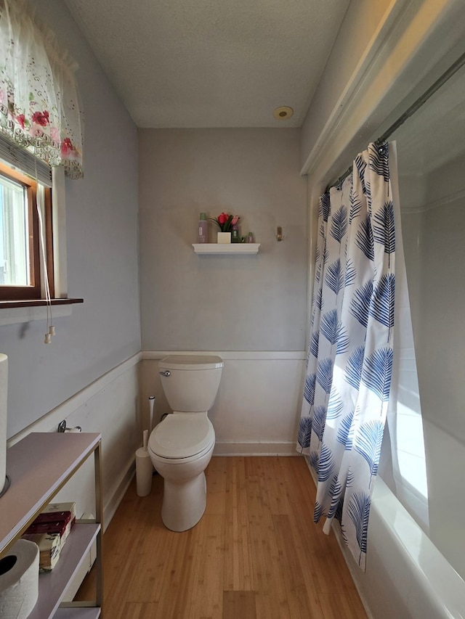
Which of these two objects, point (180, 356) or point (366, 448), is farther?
point (180, 356)

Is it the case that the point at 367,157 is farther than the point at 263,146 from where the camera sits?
No

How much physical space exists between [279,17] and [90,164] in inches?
42.9

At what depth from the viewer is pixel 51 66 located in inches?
34.8

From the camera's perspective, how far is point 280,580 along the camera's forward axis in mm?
1150

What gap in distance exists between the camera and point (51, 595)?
0.67m

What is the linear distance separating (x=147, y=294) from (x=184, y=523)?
4.67 ft

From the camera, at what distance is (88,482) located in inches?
48.4

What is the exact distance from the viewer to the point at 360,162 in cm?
113

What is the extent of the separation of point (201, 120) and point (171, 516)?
2.47 m

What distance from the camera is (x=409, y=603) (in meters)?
0.78

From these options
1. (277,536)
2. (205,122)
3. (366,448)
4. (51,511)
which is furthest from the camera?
(205,122)

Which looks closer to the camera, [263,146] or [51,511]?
[51,511]

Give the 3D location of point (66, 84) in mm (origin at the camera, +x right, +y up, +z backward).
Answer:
(-621, 842, -968)

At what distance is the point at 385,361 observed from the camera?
1005mm

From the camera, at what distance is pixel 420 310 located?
147cm

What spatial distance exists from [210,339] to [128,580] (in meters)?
1.31

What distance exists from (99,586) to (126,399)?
964mm

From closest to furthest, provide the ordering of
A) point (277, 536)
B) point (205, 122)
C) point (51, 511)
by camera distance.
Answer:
point (51, 511), point (277, 536), point (205, 122)

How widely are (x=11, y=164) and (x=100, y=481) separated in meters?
1.08

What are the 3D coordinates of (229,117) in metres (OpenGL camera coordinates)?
(-0.02, 1.32, -1.77)

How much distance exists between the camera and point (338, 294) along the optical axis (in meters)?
1.40

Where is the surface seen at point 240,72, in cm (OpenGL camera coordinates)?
(4, 131, -142)
